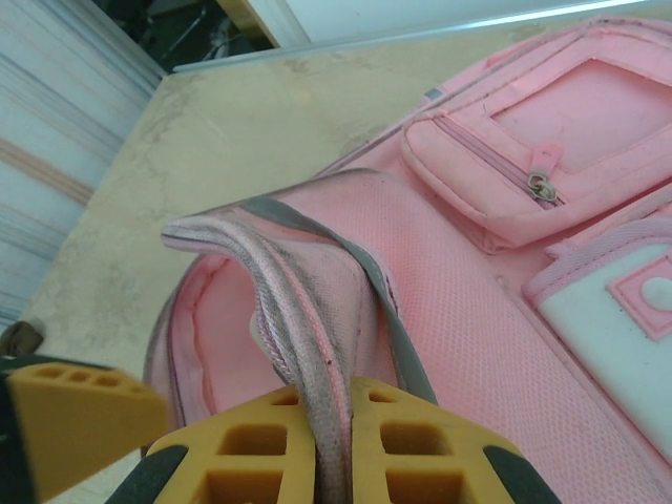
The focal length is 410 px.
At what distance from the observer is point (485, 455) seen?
6.2 cm

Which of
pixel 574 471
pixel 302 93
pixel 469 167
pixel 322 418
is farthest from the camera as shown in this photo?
pixel 302 93

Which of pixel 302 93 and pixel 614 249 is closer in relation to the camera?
pixel 614 249

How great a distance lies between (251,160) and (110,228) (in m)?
0.255

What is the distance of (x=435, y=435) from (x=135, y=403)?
145 mm

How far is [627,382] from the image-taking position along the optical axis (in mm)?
172

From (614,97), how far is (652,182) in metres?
0.054

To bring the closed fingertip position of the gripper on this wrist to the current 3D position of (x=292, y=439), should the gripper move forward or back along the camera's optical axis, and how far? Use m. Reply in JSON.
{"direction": "back", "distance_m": 0.027}

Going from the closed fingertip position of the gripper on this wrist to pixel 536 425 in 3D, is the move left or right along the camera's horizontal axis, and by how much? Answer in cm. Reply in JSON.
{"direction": "right", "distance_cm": 7.7}

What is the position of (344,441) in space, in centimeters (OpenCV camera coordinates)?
(0.1, 3.1, 6.6)

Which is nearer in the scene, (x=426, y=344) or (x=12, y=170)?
(x=426, y=344)

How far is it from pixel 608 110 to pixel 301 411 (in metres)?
0.240

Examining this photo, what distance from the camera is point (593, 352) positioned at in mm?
180

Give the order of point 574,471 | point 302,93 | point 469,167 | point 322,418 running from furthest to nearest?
point 302,93 → point 469,167 → point 574,471 → point 322,418

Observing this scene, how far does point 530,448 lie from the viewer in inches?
6.19

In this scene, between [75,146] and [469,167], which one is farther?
[75,146]

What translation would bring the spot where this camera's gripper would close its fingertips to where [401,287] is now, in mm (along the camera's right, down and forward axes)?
(29, -19, 100)

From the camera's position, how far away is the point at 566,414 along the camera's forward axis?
0.533 feet

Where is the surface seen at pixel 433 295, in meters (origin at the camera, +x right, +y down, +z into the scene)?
(0.044, 0.020, 0.189)

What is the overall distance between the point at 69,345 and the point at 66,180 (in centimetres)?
28.1

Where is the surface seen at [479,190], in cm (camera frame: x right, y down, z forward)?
(7.6, -3.3, 22.0)

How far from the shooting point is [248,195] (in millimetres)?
460

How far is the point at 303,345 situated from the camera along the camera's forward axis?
77 millimetres

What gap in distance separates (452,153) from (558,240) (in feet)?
0.255

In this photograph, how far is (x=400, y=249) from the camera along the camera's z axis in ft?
0.672

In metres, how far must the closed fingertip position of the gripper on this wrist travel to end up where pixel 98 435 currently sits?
0.123

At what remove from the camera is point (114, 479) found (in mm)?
378
